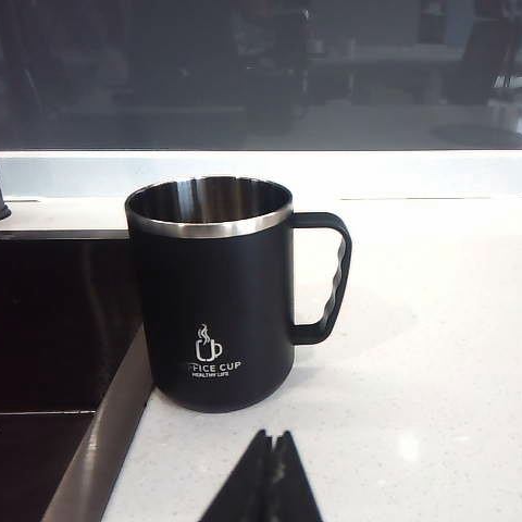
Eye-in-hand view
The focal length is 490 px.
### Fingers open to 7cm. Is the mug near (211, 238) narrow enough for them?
No.

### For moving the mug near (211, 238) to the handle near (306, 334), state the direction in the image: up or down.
down

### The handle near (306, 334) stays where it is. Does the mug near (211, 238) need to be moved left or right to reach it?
right

